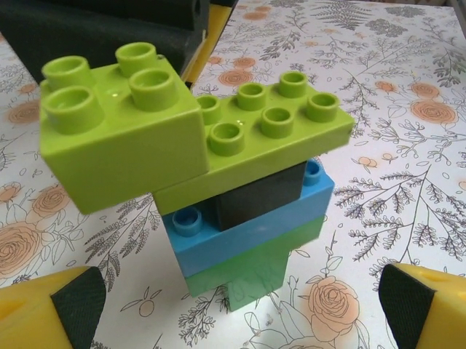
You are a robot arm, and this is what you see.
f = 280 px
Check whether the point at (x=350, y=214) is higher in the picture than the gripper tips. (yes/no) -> Yes
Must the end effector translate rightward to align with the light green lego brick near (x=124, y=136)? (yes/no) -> No
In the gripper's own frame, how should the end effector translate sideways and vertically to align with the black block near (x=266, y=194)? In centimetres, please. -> 0.8 centimetres to the right, then 2.8 centimetres up
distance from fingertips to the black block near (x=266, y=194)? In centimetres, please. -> 3.0 centimetres
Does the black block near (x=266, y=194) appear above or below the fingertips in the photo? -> Above
